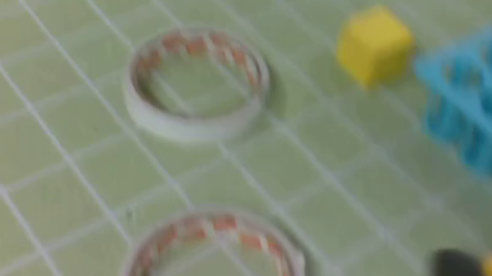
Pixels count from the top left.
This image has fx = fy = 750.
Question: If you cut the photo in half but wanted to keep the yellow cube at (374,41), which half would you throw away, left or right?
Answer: left

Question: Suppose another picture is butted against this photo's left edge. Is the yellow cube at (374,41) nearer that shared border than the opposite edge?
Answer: no

